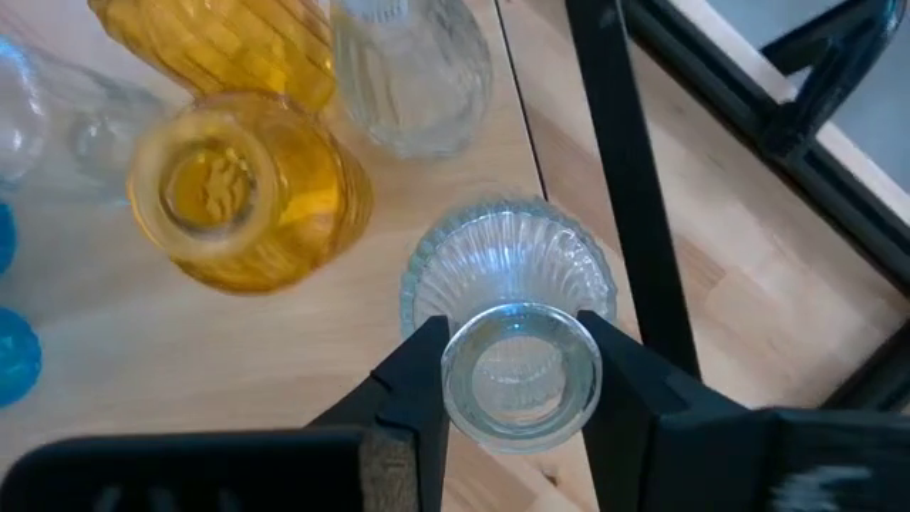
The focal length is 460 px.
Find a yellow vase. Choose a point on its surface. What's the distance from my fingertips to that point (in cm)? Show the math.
Where the fingertips would meet: at (509, 336), depth ≈ 10.9 cm
Yellow vase: at (250, 192), depth ≈ 13.7 cm
Ahead = object depth - fingertip depth = 13.7 - 10.9 = 2.8 cm
Right of the fingertips ≈ -7.4 cm
Down from the fingertips ≈ -3.8 cm
Distance = √(ahead² + right² + down²) = √(2.8² + (-7.4)² + (-3.8)²) = 8.8 cm
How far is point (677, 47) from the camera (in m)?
0.255
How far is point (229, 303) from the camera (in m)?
0.241
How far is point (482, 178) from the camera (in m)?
0.233
